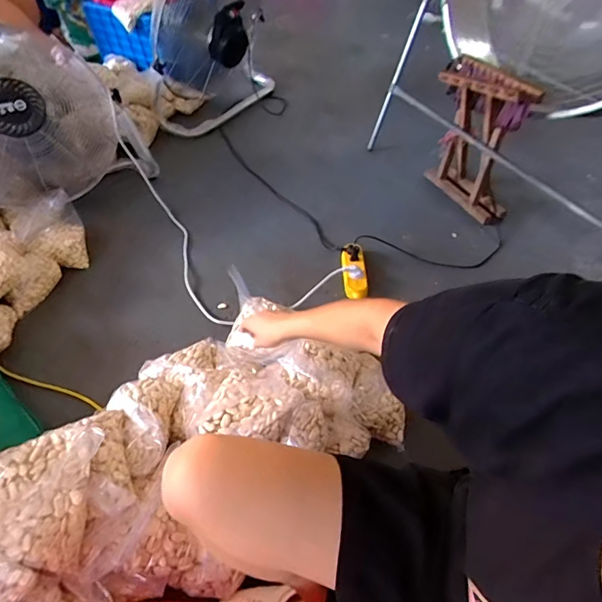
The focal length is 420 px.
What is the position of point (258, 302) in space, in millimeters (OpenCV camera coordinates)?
(-100, 4, 979)

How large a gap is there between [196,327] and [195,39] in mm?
1138

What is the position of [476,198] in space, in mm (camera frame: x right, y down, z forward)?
(515, -301, 1225)

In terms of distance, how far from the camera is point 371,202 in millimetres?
1303

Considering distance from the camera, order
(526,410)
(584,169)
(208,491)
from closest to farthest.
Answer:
(526,410) < (208,491) < (584,169)

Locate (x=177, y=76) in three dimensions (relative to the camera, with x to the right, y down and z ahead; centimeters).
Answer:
(-48.7, -88.4, 164.5)

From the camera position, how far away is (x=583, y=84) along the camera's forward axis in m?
0.927

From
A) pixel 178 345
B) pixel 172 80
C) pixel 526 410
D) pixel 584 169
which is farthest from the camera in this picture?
pixel 172 80

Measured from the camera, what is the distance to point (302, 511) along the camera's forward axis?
43.0 cm

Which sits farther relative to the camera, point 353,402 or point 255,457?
point 353,402

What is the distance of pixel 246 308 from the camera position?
3.163 feet

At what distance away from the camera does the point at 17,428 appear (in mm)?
789

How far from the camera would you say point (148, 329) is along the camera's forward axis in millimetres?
1043

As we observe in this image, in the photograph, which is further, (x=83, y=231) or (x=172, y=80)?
(x=172, y=80)

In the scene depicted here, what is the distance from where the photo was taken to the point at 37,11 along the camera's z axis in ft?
6.136

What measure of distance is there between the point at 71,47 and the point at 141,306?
1709 mm

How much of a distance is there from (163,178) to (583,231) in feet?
4.207

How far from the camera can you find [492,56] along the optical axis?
1.047 m

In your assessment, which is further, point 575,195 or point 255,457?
point 575,195

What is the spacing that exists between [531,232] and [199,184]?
997mm

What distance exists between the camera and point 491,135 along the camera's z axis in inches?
43.77

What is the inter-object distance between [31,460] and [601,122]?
1352mm

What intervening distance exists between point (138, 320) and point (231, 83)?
1.139m
